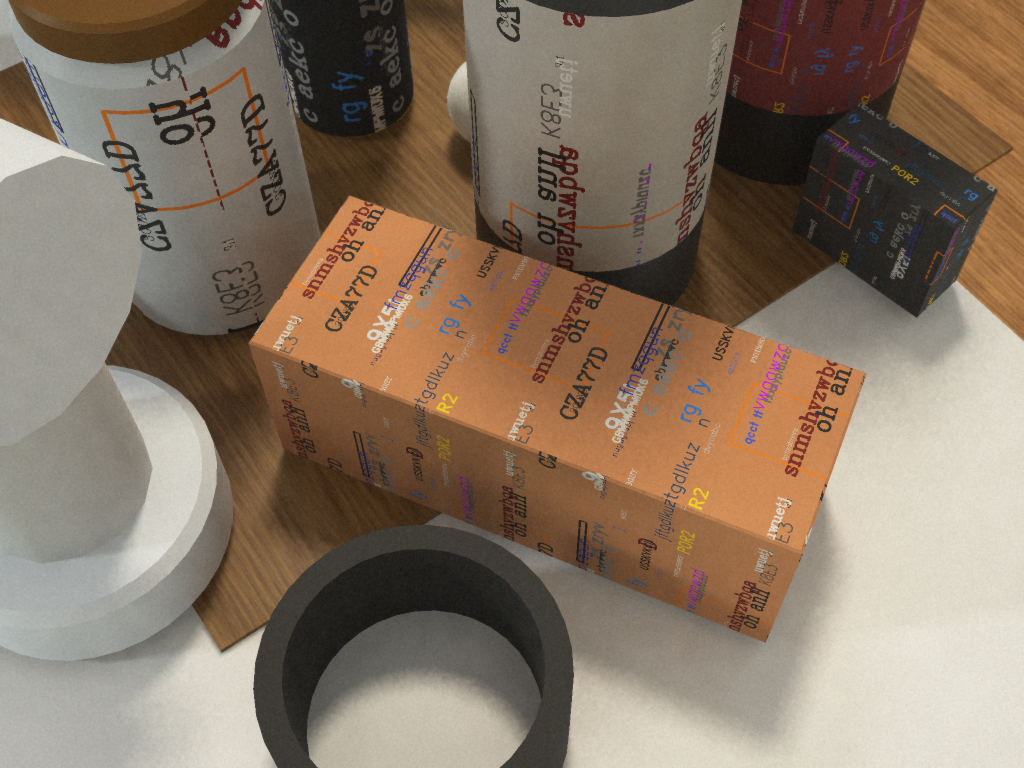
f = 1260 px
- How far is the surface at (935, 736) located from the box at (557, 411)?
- 159 millimetres
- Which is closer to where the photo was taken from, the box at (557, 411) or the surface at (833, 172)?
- the box at (557, 411)
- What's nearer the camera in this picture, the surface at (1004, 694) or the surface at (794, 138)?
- the surface at (1004, 694)
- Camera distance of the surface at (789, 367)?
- 390 millimetres
